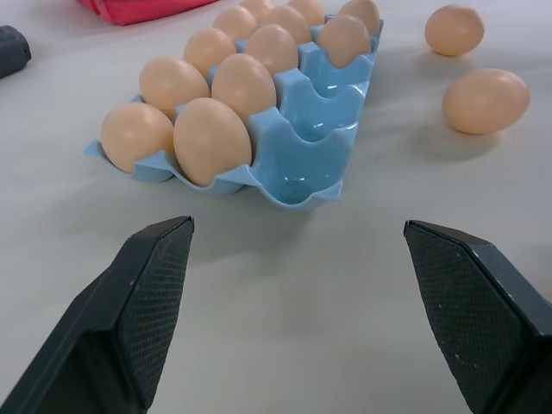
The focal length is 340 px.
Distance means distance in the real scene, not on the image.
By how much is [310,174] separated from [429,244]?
0.326 ft

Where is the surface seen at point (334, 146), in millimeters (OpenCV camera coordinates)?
(30, -32, 173)

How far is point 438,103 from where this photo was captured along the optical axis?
24.5cm

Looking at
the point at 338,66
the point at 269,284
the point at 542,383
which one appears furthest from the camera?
the point at 338,66

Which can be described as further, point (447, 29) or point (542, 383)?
point (447, 29)

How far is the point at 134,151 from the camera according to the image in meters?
0.170

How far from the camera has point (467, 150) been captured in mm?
206

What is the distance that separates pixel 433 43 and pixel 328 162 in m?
0.197

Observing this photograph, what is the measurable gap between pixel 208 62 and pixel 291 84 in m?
0.062

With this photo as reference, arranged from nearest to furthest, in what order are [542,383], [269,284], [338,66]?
[542,383] → [269,284] → [338,66]

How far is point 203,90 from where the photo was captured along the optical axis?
210 mm

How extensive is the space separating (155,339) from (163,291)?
10mm

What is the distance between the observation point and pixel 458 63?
0.288 meters

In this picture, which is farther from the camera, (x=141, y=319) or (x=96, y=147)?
(x=96, y=147)

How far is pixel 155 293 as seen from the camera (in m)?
0.071

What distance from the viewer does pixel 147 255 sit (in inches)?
2.75

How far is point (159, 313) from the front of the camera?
0.072m

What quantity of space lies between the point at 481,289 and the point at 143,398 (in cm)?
7.0

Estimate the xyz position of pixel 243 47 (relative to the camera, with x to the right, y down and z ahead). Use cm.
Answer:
(-2.3, -11.6, 24.3)

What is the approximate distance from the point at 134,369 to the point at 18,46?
1.222 ft

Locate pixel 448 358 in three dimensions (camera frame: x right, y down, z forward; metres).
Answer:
(0.040, 0.034, 0.077)

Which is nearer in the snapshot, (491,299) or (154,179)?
(491,299)

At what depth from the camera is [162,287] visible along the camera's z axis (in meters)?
0.075
